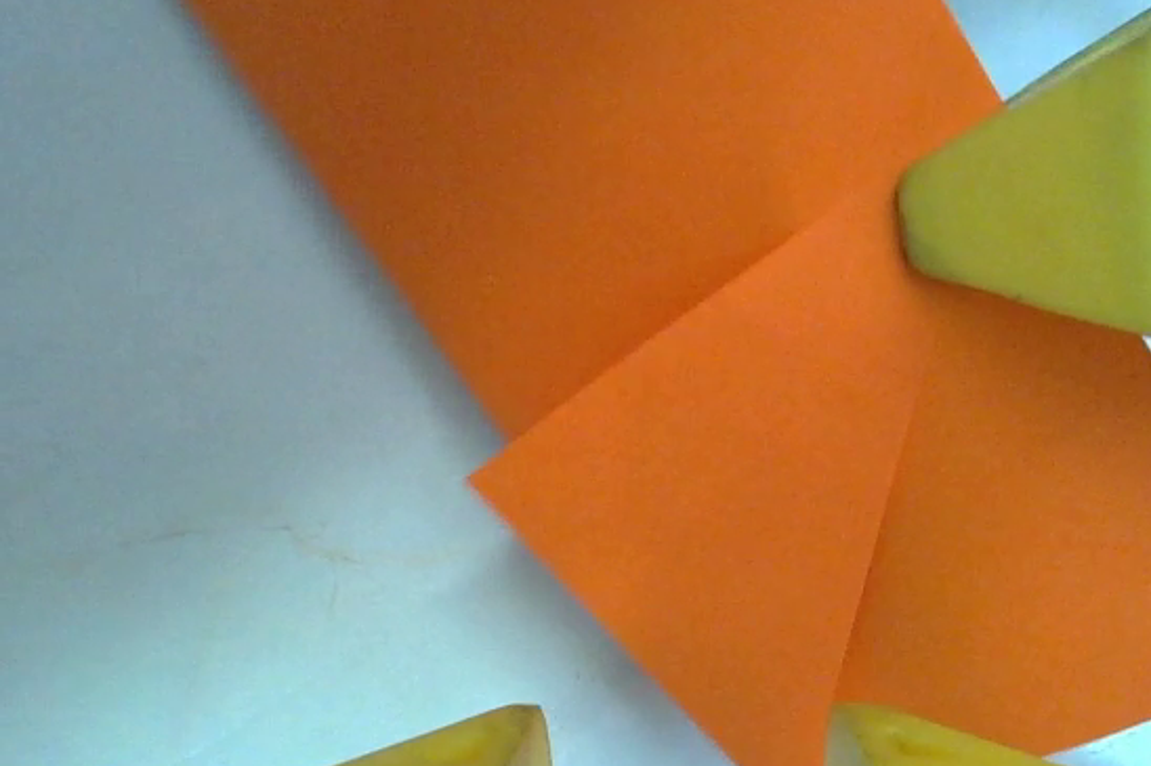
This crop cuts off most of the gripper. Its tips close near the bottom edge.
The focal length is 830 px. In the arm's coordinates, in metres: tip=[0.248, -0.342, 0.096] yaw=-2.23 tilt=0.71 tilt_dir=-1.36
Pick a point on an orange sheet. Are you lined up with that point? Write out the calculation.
Orange sheet: pixel (568, 135)
Going straight down, the gripper lands at: (487, 641)
Error right in the image ≈ -0.001 m
Error up in the image ≈ 0.085 m
Image right, in the arm's axes = (cos(yaw), sin(yaw)) = (cos(-2.23), sin(-2.23)) = (-0.612, -0.790)
Image up, in the arm's axes = (-sin(yaw), cos(yaw)) = (0.790, -0.612)
Move = error right · image right + error up · image up = -0.001 · (-0.612, -0.790) + 0.085 · (0.790, -0.612) = (0.068, -0.051) m
Target = tip + move = (0.248, -0.342) + (0.068, -0.051) = (0.316, -0.393) m
Length of the move = √(0.068² + (-0.051)²) = 0.085 m
Lined up (within 0.02 m)? 0.085 ≥ 0.02, so no
